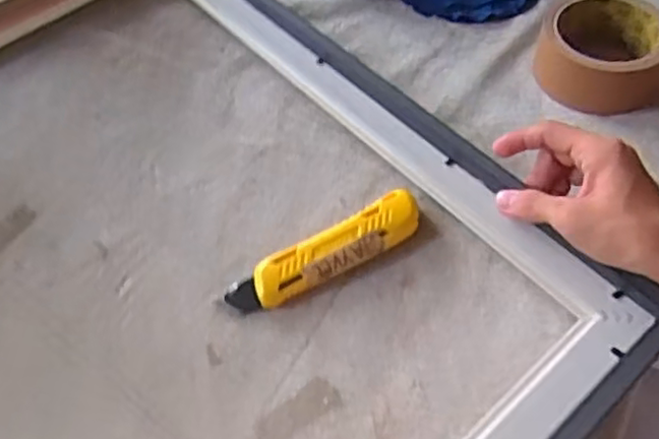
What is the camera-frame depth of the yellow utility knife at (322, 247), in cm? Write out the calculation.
Edge pixels: (229, 307), (418, 206)
True span across the view ≈ 14.7 cm
Apparent span = √((418 − 229)² + (307 − 206)²) = 214 px
Focal length ≈ 660 px
Depth = focal length × true span ÷ apparent span = 660 × 14.7 ÷ 214 = 45.3 cm
